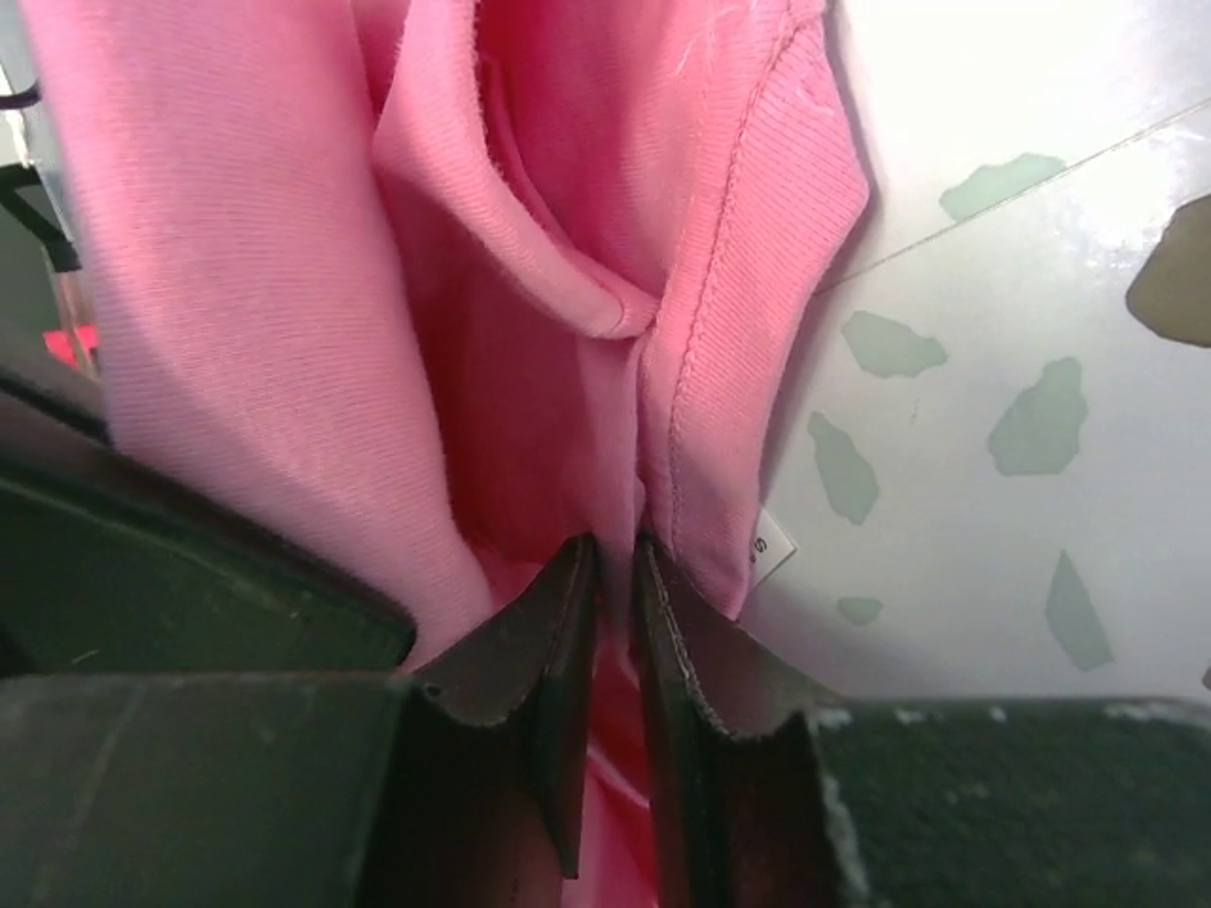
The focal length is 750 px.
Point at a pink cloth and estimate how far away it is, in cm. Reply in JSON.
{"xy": [456, 273], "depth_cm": 13.3}
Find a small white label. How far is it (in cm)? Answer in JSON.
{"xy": [771, 547], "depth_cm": 12.5}
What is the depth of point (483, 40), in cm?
11.6
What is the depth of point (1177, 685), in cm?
8.2
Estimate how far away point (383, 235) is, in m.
0.11
